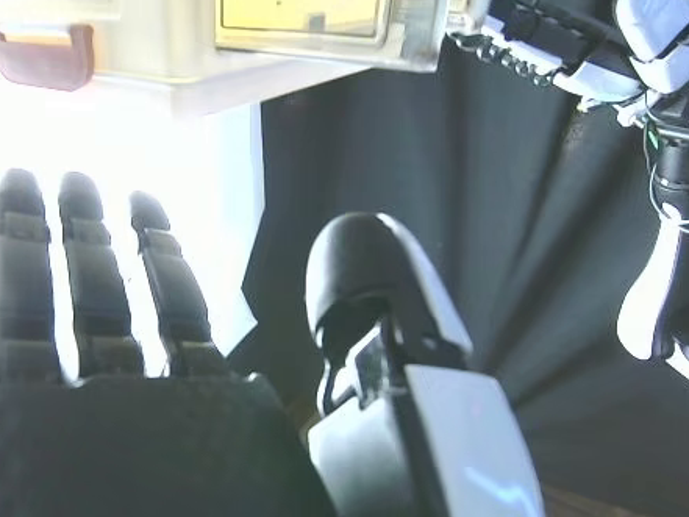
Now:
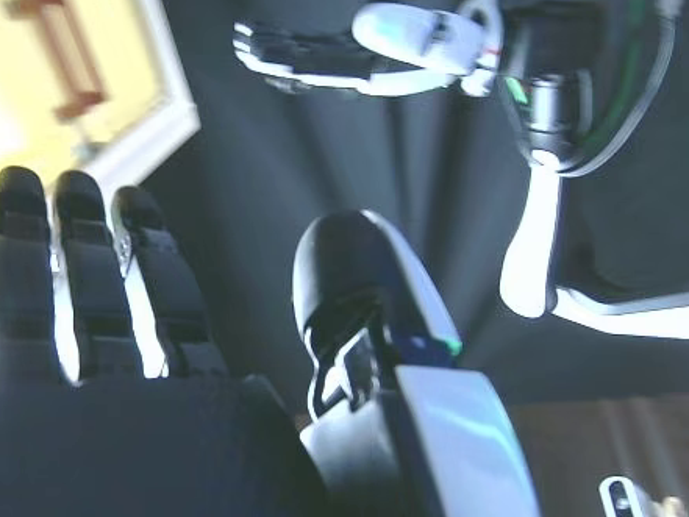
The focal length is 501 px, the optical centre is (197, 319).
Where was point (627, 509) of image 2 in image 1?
out of view
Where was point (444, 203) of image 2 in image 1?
[563, 256]
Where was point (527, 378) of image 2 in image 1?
[563, 459]
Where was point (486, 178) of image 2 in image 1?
[617, 248]
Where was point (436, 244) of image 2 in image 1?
[537, 293]
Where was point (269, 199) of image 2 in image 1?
[395, 186]
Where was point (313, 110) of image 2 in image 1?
[478, 115]
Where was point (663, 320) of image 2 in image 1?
out of view
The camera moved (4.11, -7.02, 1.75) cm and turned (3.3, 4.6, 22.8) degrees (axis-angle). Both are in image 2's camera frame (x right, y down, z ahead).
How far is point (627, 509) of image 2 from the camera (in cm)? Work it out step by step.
Match in image 1: out of view, so can't triangulate
Depth ≈ 32.6 cm
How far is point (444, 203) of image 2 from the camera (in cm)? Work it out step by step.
Match in image 1: (563, 256)
Lens distortion: too large to triangulate
Depth ≈ 78.7 cm
